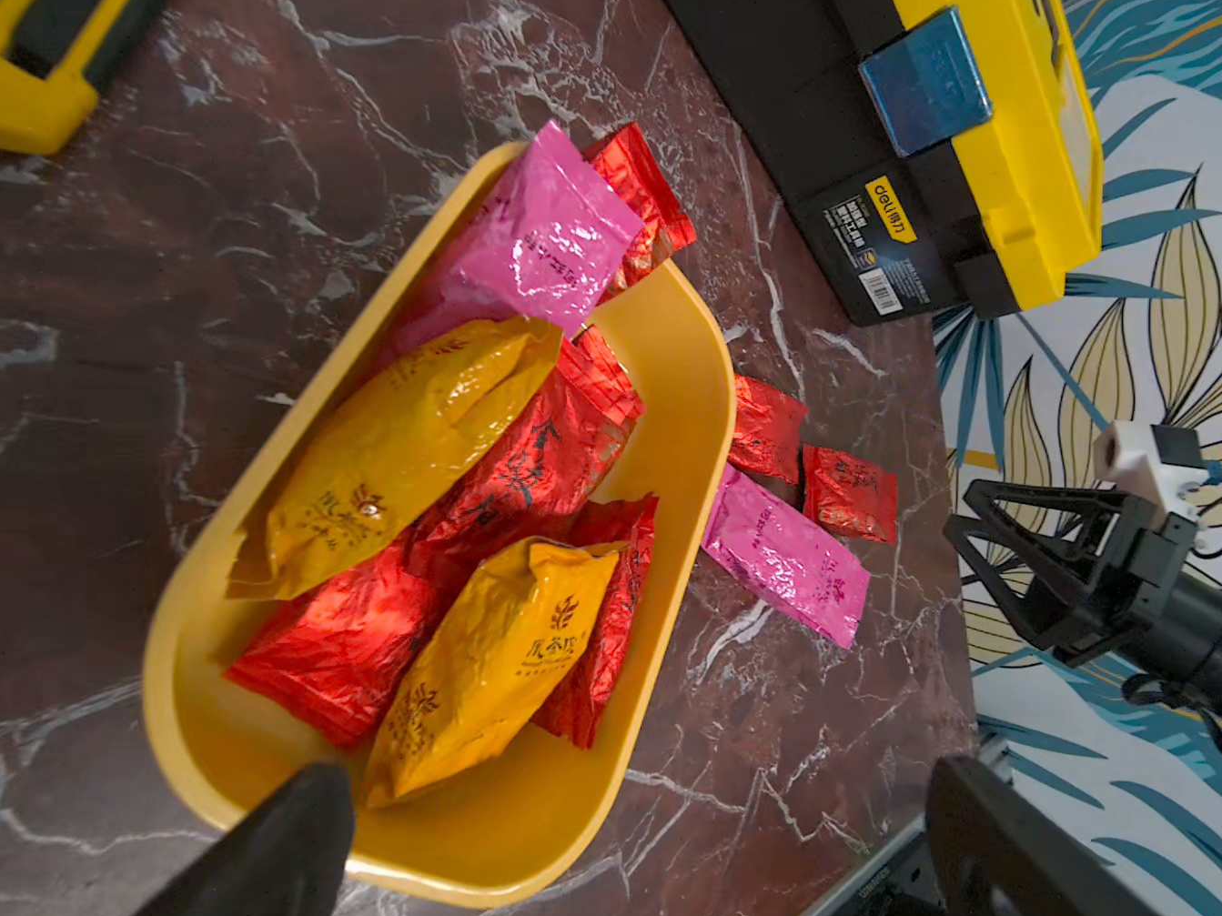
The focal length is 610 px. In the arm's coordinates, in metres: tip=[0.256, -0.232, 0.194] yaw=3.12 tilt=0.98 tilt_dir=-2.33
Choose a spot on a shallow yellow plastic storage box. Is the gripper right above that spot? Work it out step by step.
Shallow yellow plastic storage box: at (523, 840)
Going straight down, the gripper lands at: (301, 670)
Gap right in the picture ≈ 0.067 m
Gap up in the picture ≈ -0.059 m
Picture right, in the arm's axes = (cos(yaw), sin(yaw)) = (cos(3.12), sin(3.12)) = (-1.000, 0.022)
Picture up, in the arm's axes = (-sin(yaw), cos(yaw)) = (-0.022, -1.000)
Move = gap right * picture right + gap up * picture up = 0.067 * (-1.000, 0.022) + (-0.059) * (-0.022, -1.000) = (-0.066, 0.060) m
Goal = tip + move = (0.256, -0.232) + (-0.066, 0.060) = (0.190, -0.172) m
Length of the move = sqrt((-0.066)^2 + 0.060^2) = 0.089 m
Lined up (within 0.02 m)? 0.089 >= 0.02, so no
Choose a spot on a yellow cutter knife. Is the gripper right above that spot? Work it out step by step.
Yellow cutter knife: at (50, 16)
Going straight down, the gripper lands at: (301, 670)
Gap right in the picture ≈ -0.086 m
Gap up in the picture ≈ 0.182 m
Picture right, in the arm's axes = (cos(yaw), sin(yaw)) = (cos(3.12), sin(3.12)) = (-1.000, 0.022)
Picture up, in the arm's axes = (-sin(yaw), cos(yaw)) = (-0.022, -1.000)
Move = gap right * picture right + gap up * picture up = -0.086 * (-1.000, 0.022) + 0.182 * (-0.022, -1.000) = (0.082, -0.184) m
Goal = tip + move = (0.256, -0.232) + (0.082, -0.184) = (0.338, -0.416) m
Length of the move = sqrt(0.082^2 + (-0.184)^2) = 0.201 m
Lined up (within 0.02 m)? 0.201 >= 0.02, so no
